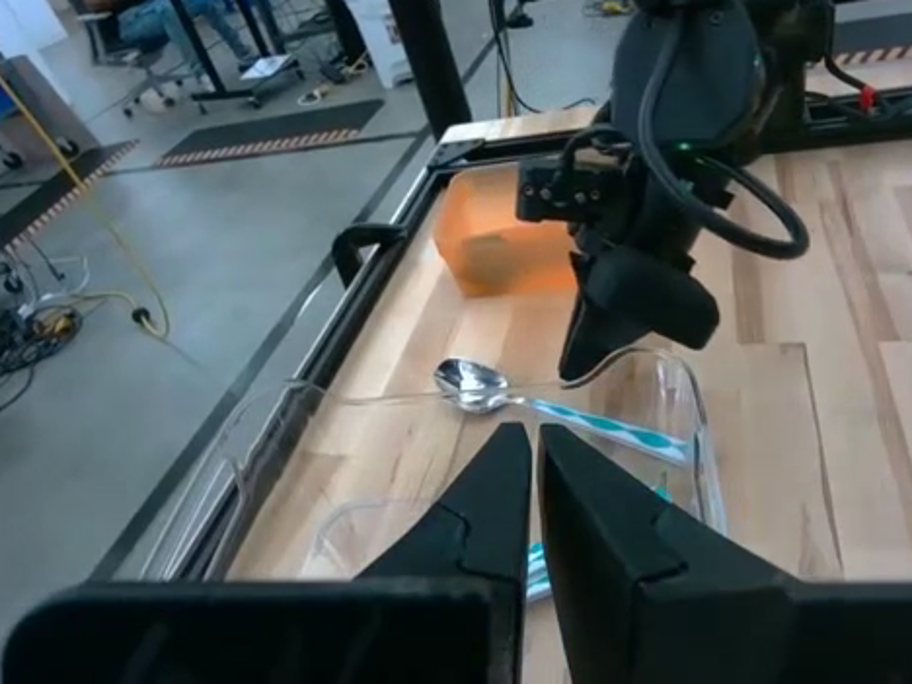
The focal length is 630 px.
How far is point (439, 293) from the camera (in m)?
0.591
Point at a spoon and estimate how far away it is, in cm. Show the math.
Location: (472, 382)
Edges: (436, 375), (687, 459)
Size in the image = √((687 - 436)² + (459 - 375)²) = 265 px
Real size ≈ 18.6 cm
Depth = focal length × real size / size in the image = 630 × 18.6 / 265 = 44.2 cm
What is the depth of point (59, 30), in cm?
465.5
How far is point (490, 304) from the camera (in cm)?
55.6
